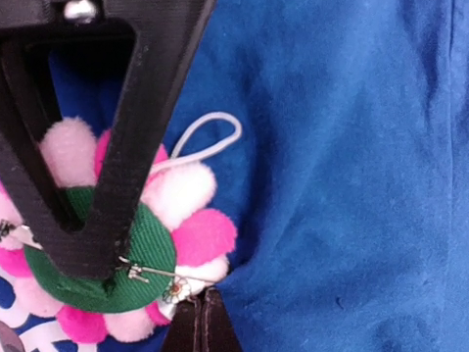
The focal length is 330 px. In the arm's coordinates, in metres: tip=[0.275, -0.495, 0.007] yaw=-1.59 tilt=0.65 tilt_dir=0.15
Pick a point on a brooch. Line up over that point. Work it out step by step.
Brooch: at (152, 247)
Spot straight below the gripper: (201, 298)
Offset right in the image ≈ -0.009 m
Offset up in the image ≈ 0.019 m
Image right, in the arm's axes = (cos(yaw), sin(yaw)) = (cos(-1.59), sin(-1.59)) = (-0.019, -1.000)
Image up, in the arm's axes = (-sin(yaw), cos(yaw)) = (1.000, -0.019)
Move = offset right × image right + offset up × image up = -0.009 × (-0.019, -1.000) + 0.019 × (1.000, -0.019) = (0.019, 0.009) m
New position = tip + move = (0.275, -0.495) + (0.019, 0.009) = (0.294, -0.486) m
Length of the move = √(0.019² + 0.009²) = 0.021 m
Lined up before the move (within 0.02 m)? 0.021 ≥ 0.02, so no
